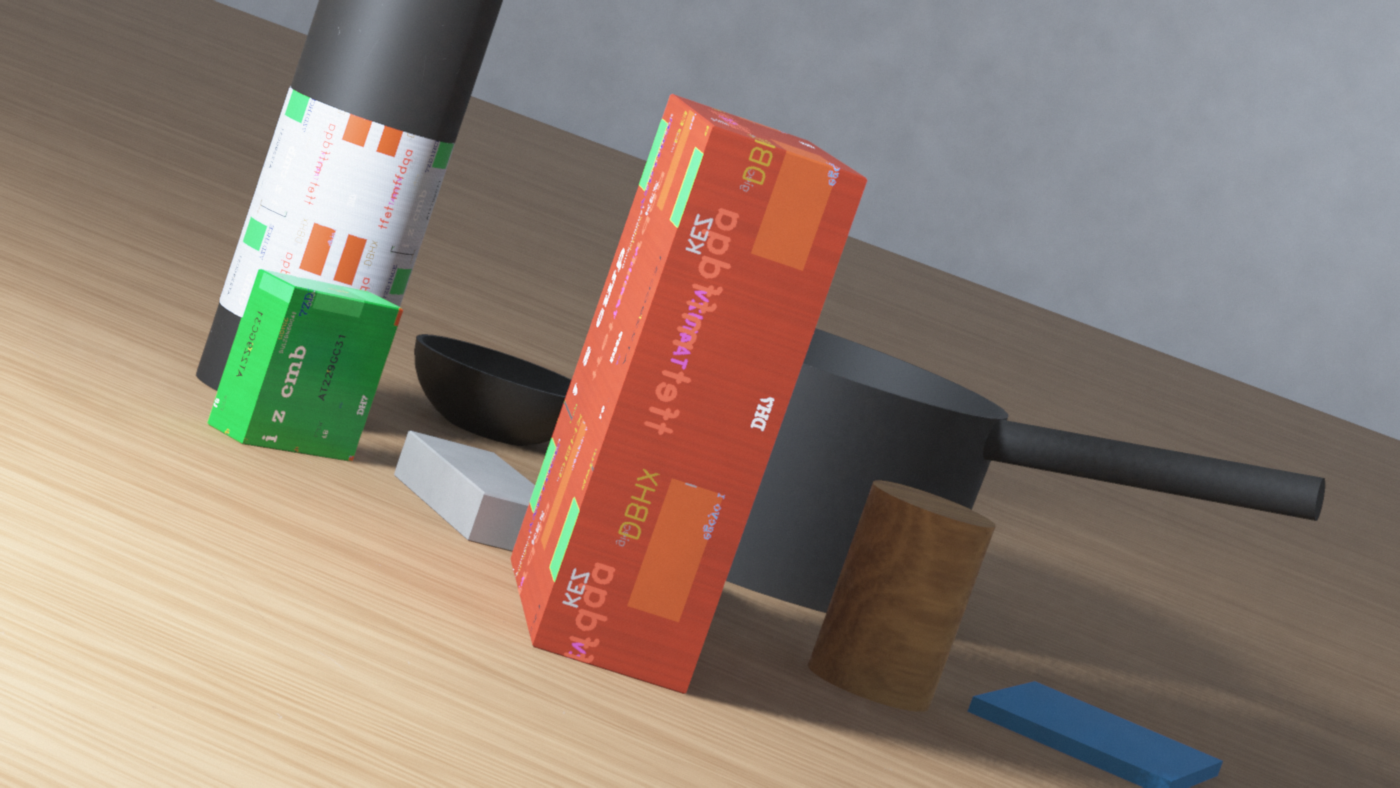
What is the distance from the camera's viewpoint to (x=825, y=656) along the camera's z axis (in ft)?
4.825

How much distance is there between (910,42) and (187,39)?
105.9cm

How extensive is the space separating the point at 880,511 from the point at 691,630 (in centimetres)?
15.6

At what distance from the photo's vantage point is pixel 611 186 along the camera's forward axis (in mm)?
3870

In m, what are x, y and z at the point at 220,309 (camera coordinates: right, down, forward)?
(-0.243, -0.043, 1.666)

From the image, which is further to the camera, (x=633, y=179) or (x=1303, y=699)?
(x=633, y=179)

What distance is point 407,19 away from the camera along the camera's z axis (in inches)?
63.80

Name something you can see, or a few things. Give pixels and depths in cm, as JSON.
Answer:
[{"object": "box", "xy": [680, 392], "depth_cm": 132.0}]

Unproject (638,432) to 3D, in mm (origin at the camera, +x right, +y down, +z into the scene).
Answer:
(-25, 15, 1321)

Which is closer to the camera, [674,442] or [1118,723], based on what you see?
[674,442]

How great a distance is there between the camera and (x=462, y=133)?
388.2 centimetres

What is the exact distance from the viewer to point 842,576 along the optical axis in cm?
147.6

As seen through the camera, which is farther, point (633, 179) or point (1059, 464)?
point (633, 179)

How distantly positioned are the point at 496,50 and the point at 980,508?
250.5 cm

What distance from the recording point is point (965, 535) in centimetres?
145.4

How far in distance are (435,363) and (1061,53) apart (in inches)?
106.19

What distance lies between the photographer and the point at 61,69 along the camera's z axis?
2.987 meters

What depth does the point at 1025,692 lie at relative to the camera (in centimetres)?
156.3
